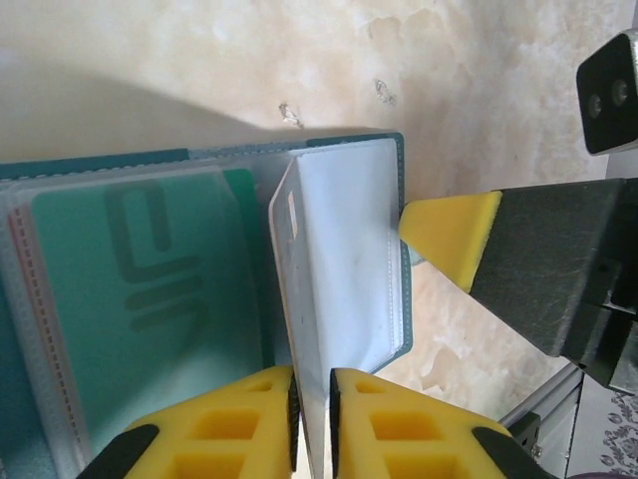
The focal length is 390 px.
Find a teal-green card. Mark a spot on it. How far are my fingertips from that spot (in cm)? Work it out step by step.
Where the fingertips would meet: pixel (315, 386), depth ≈ 9.4 cm
Teal-green card: pixel (141, 300), depth ≈ 9.8 cm
Forward = object depth − fingertip depth = 9.8 − 9.4 = 0.4 cm
Right of the fingertips ≈ -4.4 cm
Down from the fingertips ≈ -2.0 cm
Distance = √(forward² + right² + down²) = √(0.4² + (-4.4)² + (-2.0)²) = 4.8 cm
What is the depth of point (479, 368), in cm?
27.9
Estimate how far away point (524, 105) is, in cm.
26.6
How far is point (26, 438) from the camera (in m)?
0.085
